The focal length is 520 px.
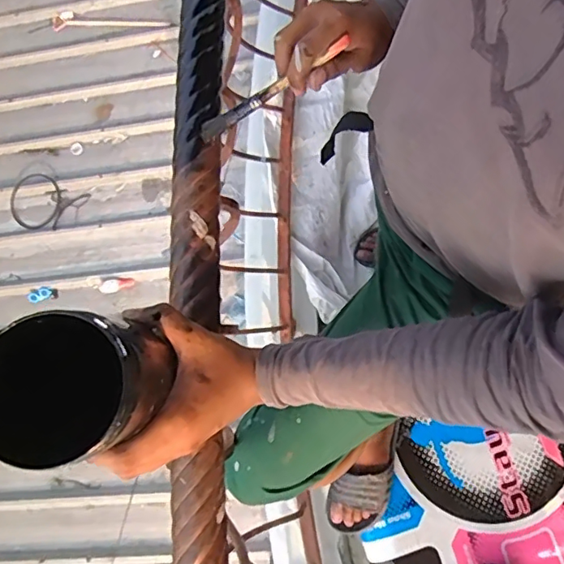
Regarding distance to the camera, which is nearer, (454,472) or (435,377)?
(435,377)

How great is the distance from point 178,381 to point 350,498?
0.693m

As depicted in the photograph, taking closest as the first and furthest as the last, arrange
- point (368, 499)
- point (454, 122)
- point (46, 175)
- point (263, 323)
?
point (454, 122) < point (368, 499) < point (263, 323) < point (46, 175)

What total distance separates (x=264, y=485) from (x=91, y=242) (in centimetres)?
226.6

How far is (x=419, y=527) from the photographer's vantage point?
1005 mm

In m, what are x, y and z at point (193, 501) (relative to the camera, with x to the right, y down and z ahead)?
(-0.072, 0.182, 0.467)

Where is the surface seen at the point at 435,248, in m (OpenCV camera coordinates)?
(0.143, -0.031, 0.468)

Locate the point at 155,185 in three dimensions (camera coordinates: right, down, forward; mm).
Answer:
(-626, -488, 2633)

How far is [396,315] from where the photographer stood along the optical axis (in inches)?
20.85

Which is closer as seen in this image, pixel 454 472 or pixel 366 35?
pixel 366 35

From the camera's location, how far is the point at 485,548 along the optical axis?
982 mm

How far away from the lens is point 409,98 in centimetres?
35.7

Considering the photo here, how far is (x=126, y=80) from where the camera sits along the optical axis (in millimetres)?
2674

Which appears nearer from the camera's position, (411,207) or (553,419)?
(553,419)

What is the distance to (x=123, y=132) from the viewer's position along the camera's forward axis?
268.8cm

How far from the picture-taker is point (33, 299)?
8.629 ft

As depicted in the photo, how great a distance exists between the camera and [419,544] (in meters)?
1.003

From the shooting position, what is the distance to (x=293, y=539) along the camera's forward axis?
4.293ft

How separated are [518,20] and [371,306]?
39.0 centimetres

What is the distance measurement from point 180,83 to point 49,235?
7.860ft

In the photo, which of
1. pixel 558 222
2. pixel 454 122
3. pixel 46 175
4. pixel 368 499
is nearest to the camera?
pixel 558 222

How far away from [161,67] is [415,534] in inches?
97.44

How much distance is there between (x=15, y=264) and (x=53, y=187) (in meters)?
0.415
